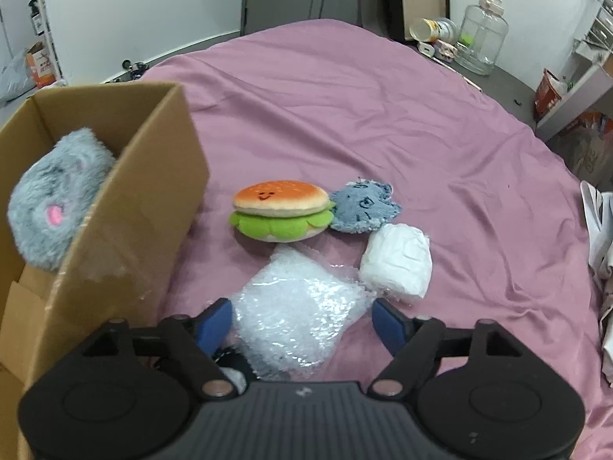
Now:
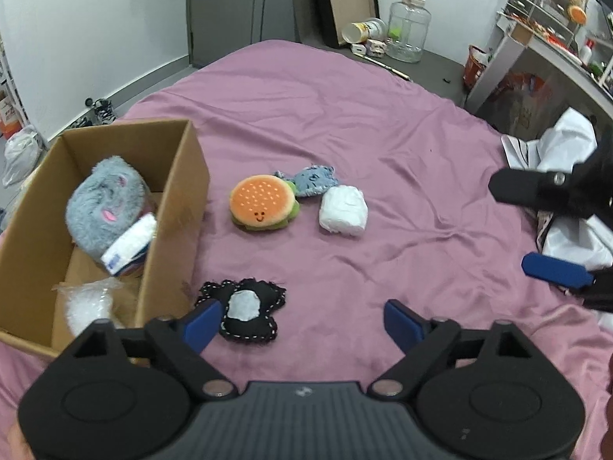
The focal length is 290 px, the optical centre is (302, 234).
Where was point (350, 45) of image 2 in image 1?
[417, 42]
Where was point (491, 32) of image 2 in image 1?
[566, 59]
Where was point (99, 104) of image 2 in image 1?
[135, 67]
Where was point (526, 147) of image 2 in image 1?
[601, 199]
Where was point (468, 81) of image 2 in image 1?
[540, 108]
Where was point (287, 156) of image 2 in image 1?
[328, 161]
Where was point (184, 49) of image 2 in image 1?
[236, 25]
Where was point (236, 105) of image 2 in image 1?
[273, 83]
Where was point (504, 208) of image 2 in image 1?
[578, 277]
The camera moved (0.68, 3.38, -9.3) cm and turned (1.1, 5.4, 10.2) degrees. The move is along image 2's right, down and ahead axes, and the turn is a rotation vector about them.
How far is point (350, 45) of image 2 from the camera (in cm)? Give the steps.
Match in image 1: (417, 42)
Lens distortion: too large to triangulate
Estimated depth ~ 67.2 cm
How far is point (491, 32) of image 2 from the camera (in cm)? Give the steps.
Match in image 1: (566, 59)
Lens distortion: too large to triangulate
Estimated depth ~ 61.1 cm
